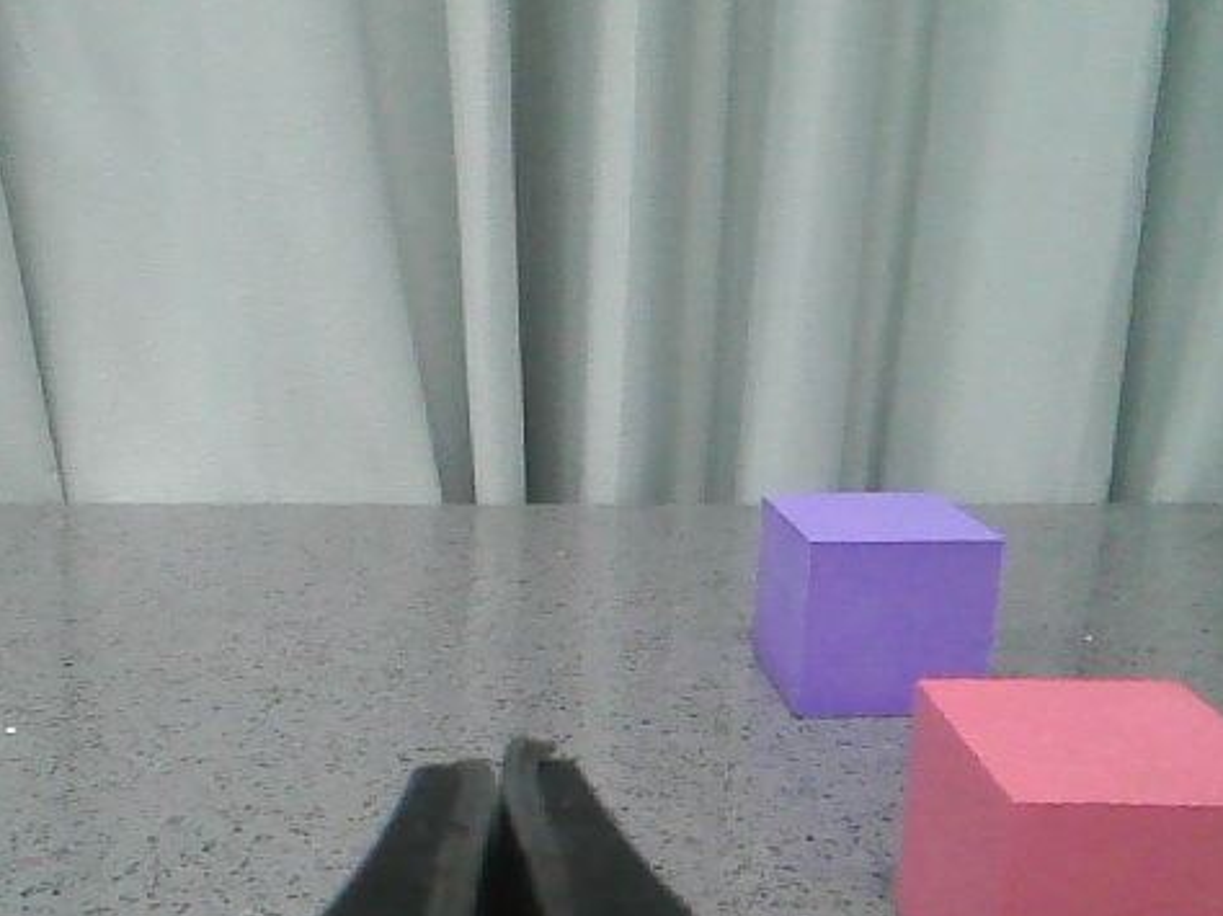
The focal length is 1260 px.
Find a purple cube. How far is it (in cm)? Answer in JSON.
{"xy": [878, 594], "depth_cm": 39.9}
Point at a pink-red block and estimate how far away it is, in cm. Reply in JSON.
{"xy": [1105, 873], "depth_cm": 24.0}
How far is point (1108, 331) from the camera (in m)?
0.649
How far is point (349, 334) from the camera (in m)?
0.646
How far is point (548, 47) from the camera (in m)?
0.635
